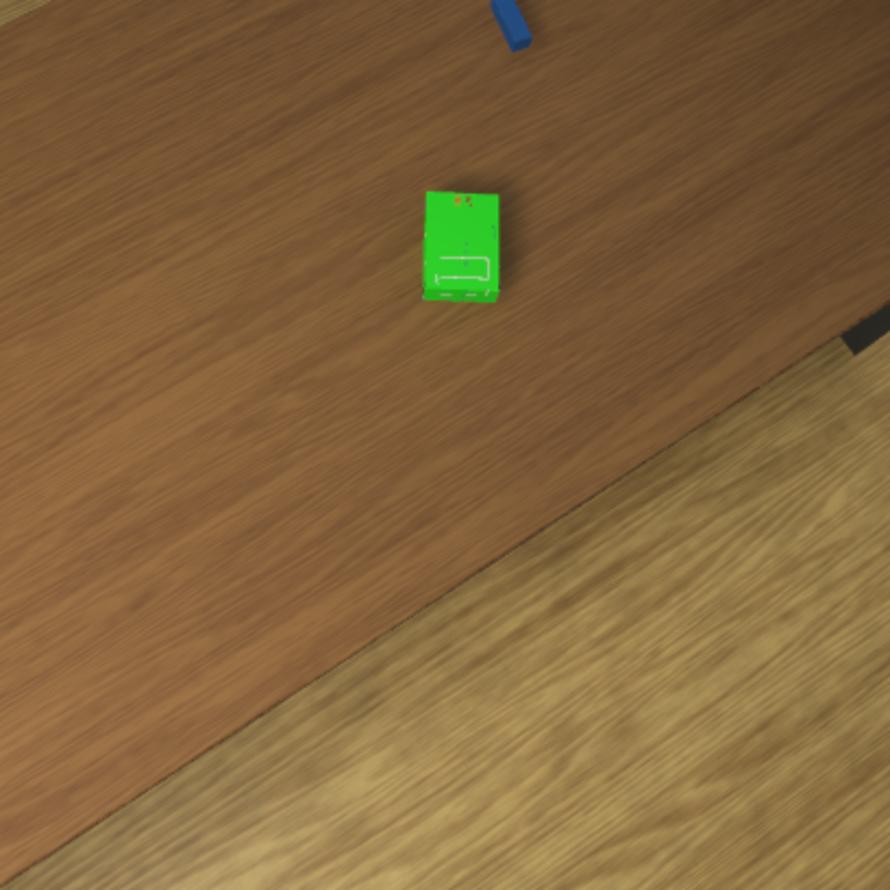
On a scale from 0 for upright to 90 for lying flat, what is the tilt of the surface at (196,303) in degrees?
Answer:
90
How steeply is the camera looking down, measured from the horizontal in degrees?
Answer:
76
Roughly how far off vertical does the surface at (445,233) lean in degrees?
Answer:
90
